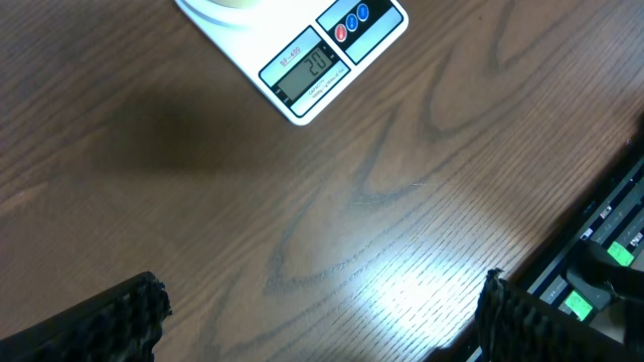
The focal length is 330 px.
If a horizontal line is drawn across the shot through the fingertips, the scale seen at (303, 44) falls above it.
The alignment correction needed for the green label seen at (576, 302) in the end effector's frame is 24.0 centimeters right and 16.7 centimeters down.
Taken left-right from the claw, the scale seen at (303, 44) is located 1.9 centimeters left.
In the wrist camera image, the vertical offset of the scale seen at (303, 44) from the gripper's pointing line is 5.3 centimeters up.
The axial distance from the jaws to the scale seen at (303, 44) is 25.0 centimeters.
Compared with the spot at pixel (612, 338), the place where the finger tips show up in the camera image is higher.
